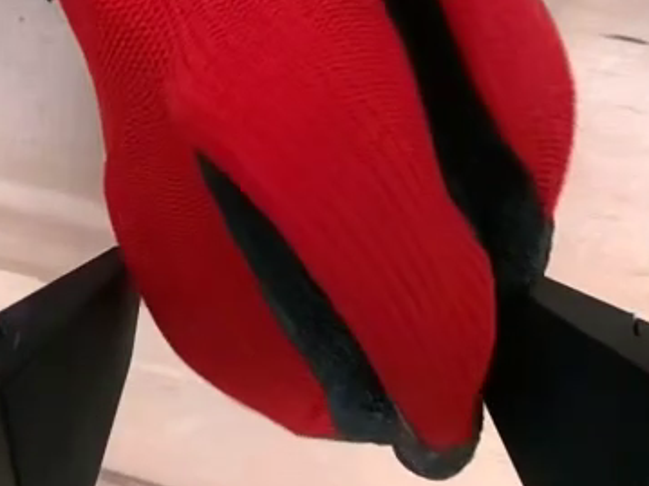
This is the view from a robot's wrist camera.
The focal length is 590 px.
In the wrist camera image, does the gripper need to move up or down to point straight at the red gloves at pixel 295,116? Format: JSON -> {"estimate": "up"}
